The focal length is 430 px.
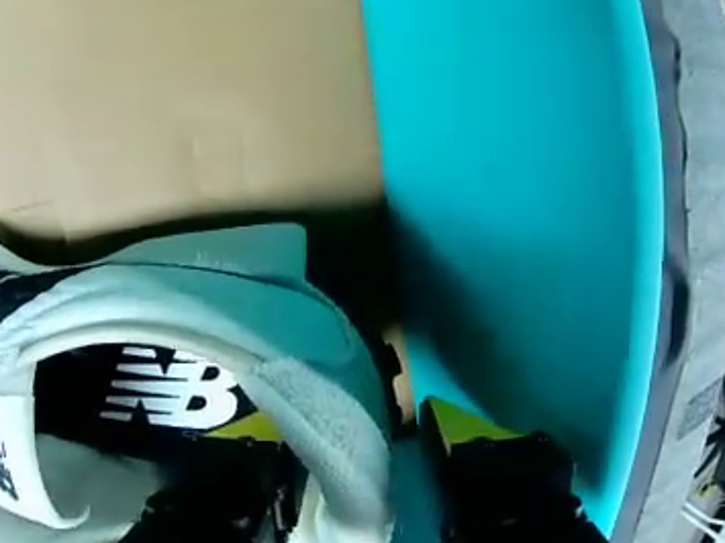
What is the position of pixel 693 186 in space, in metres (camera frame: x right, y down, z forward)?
(0.234, -0.055, 0.233)

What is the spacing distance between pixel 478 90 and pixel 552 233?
3.9 cm

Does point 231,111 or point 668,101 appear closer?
point 231,111

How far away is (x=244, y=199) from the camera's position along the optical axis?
0.167 m

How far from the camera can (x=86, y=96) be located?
0.142 m

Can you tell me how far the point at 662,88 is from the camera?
20.8 centimetres

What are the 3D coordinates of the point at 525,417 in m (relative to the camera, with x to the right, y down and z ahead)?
(0.042, 0.038, 0.100)

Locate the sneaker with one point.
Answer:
(43, 366)

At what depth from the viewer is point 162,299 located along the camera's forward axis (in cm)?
8.7

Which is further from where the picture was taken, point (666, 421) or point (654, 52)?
point (666, 421)

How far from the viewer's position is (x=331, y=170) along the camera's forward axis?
172 millimetres

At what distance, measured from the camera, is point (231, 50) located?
15.2cm

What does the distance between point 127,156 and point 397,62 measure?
0.113m

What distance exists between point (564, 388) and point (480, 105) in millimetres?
67

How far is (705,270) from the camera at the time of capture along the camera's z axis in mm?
254

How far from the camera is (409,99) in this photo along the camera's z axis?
5.34 inches

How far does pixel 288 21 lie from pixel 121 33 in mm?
73

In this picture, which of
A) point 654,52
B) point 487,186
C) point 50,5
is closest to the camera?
point 487,186
